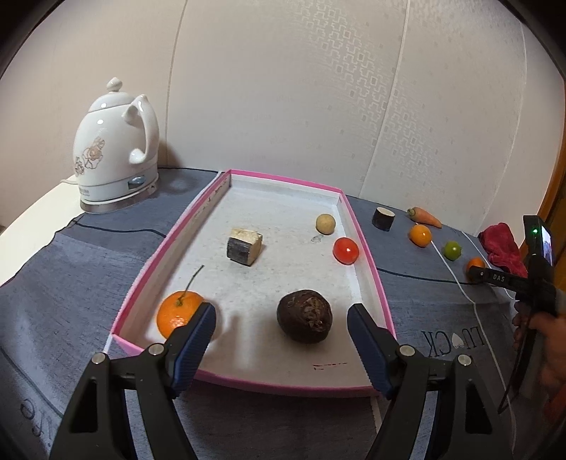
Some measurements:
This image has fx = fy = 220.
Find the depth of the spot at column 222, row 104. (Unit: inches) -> 12.1
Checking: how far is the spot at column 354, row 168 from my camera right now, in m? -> 0.368
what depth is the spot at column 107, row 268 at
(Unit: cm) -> 16.2
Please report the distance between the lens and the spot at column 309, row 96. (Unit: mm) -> 295
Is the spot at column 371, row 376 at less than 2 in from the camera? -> No.
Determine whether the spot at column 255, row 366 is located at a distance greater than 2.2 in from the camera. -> Yes.
